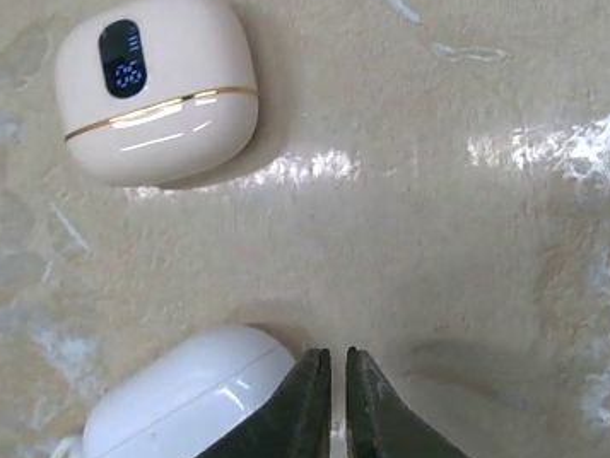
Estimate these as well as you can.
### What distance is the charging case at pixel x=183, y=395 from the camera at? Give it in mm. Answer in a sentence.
In this image, the depth of the charging case at pixel x=183, y=395 is roughly 165 millimetres.

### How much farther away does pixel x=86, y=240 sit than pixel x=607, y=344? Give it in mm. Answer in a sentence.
Taking pixel x=607, y=344 as the reference, pixel x=86, y=240 is farther away by 51 millimetres.

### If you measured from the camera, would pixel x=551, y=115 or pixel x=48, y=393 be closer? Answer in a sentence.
Looking at pixel x=551, y=115 and pixel x=48, y=393, the camera sits closer to pixel x=551, y=115.

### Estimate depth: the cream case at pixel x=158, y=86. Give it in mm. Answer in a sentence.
Along the camera's viewing axis, the cream case at pixel x=158, y=86 is 164 millimetres out.

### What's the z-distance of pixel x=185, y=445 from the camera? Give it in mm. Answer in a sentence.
The range from the camera to pixel x=185, y=445 is 164 millimetres.

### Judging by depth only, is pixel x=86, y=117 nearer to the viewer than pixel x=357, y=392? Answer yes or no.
no

